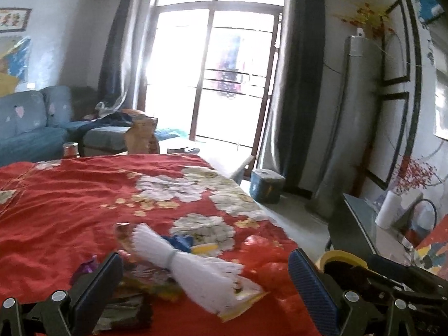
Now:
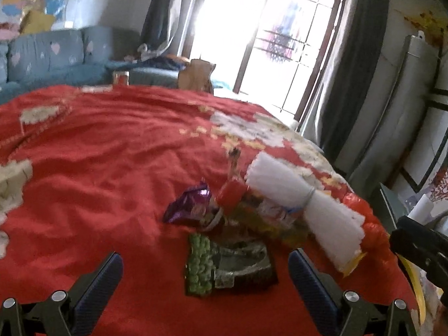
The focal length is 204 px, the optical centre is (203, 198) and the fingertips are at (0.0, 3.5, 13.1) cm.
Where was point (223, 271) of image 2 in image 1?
[104, 318]
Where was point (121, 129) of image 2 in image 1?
[57, 211]
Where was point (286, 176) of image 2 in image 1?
[153, 244]
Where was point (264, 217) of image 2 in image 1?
[139, 278]
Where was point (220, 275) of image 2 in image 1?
[102, 321]
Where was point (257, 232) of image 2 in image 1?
[139, 289]
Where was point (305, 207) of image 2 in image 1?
[169, 268]
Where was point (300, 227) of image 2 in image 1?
[173, 282]
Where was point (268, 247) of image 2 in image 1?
[145, 300]
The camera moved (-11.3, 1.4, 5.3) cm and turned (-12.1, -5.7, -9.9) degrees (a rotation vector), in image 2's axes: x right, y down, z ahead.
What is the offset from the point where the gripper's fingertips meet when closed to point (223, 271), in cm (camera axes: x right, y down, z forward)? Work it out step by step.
Match in image 1: (104, 318)
Lens distortion: too large to triangulate
Depth ≈ 13.8 cm
Right of the camera ≈ 1.5 cm
Down from the camera ≈ 5.1 cm
Offset = (right, down, depth) - fingertips = (1.5, 5.1, 13.8) - (0.0, 3.5, 13.1) = (1.5, 1.6, 0.7) cm
Between the fingers? maybe
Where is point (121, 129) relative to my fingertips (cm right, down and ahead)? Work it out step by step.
Match in image 1: (57, 211)
Lens distortion: too large to triangulate
Depth ≈ 27.4 cm
Right of the camera ≈ -12.2 cm
Down from the camera ≈ -10.3 cm
Offset = (right, down, depth) - fingertips = (-12.2, -10.3, 27.4) - (0.0, 3.5, 13.1) = (-12.2, -13.8, 14.3) cm
Between the fingers? no
